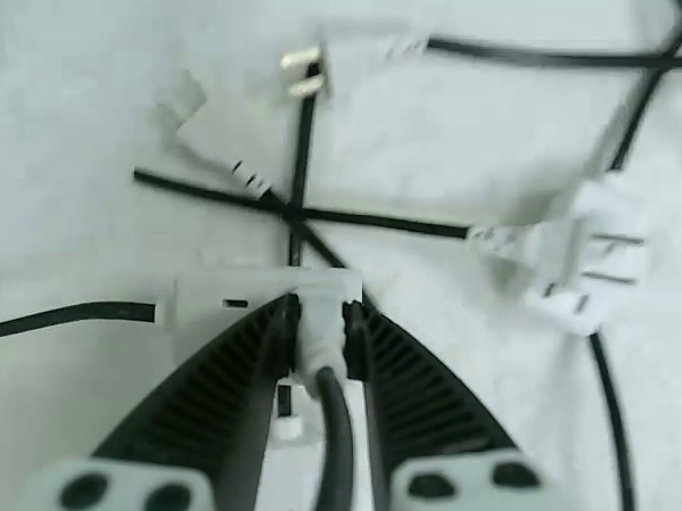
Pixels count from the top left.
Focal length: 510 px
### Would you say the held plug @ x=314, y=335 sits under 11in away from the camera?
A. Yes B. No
A

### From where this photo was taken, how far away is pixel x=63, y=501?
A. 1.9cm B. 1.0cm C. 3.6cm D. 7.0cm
D

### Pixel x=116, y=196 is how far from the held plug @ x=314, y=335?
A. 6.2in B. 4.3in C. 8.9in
B

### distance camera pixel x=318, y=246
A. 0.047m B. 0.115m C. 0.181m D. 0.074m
C

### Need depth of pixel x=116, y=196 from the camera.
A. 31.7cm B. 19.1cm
B

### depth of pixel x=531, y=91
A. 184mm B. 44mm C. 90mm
A

